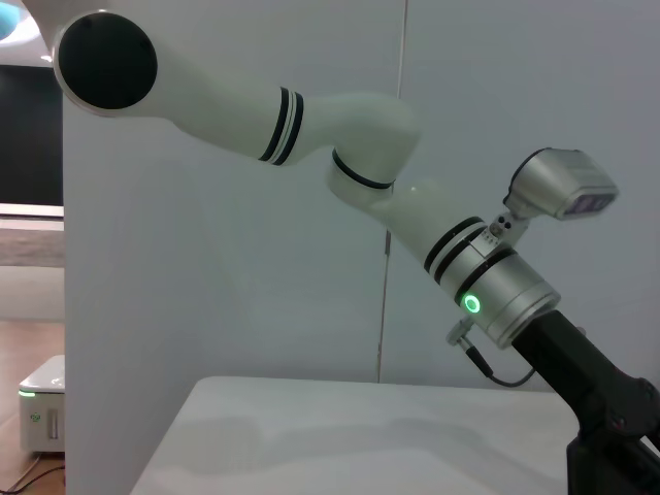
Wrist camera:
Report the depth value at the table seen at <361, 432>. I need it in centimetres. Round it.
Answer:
64 centimetres
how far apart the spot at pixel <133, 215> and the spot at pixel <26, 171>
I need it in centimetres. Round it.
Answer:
485 centimetres
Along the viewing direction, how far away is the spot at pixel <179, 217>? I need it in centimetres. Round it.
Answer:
74 centimetres
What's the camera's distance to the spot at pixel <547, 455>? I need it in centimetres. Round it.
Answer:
63 centimetres
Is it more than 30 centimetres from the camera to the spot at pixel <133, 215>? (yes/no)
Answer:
Yes
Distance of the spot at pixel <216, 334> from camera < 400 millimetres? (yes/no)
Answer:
No
